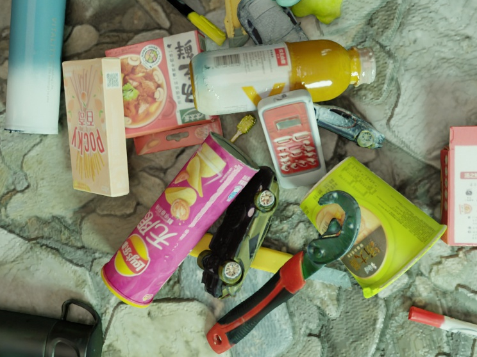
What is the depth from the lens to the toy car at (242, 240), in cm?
65.9
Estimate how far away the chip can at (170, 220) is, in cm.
66.8
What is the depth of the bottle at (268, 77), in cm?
61.6
